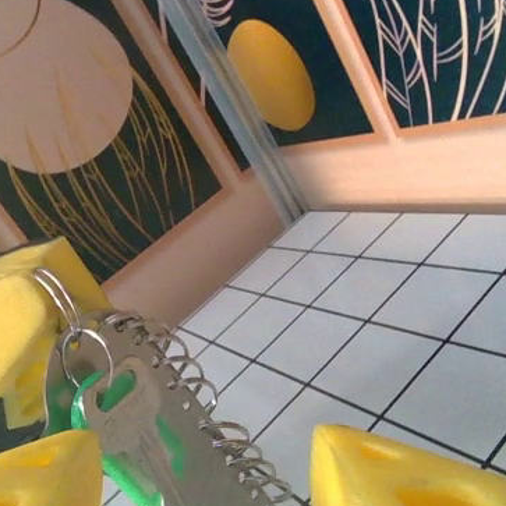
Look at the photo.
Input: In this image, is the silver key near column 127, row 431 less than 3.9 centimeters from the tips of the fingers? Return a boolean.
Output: false
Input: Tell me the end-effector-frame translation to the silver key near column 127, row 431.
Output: 2.0 centimeters left, 3.7 centimeters down, 4.3 centimeters forward
